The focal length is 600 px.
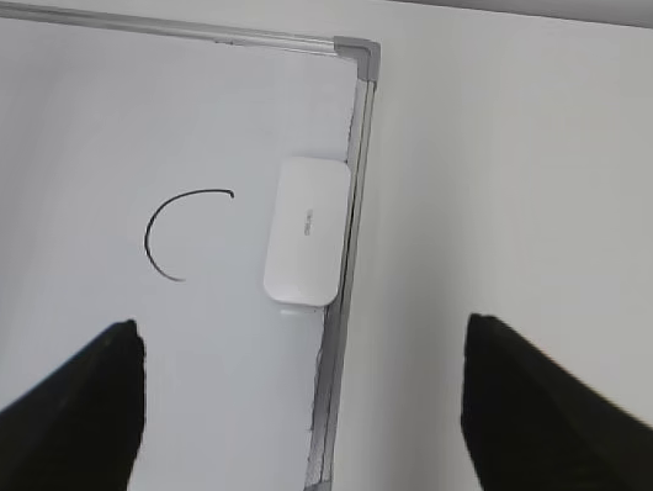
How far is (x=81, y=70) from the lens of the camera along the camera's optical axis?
0.591 meters

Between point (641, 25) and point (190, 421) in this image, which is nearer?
point (190, 421)

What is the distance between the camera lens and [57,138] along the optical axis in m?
0.562

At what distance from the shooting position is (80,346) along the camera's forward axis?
0.489 meters

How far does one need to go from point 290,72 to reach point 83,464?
0.543 m

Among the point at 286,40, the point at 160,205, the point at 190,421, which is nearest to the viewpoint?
the point at 190,421

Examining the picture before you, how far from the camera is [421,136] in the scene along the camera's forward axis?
578mm

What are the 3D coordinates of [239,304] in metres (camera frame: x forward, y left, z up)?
(0.503, 0.073, -0.049)

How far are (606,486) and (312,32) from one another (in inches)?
23.90

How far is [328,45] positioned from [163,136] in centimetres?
19.0

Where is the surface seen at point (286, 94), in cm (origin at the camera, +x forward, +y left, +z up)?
(58.3, 3.9, 14.7)

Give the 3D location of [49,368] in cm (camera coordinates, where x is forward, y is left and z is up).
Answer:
(48.3, 22.1, -9.8)

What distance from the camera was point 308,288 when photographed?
1.636ft

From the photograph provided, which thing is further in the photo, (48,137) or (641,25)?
(641,25)

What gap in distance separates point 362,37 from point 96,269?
1.142 ft

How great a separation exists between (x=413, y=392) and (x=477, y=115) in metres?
0.274

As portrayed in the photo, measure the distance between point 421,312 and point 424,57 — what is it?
268mm

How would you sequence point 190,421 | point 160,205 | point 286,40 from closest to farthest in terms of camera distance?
point 190,421 → point 160,205 → point 286,40

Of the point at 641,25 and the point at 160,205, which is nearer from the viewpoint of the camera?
the point at 160,205

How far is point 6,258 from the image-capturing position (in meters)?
0.516

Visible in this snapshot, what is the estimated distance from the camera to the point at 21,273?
51.2cm

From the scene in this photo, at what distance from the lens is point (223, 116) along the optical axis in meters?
0.572

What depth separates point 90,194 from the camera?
54.0cm
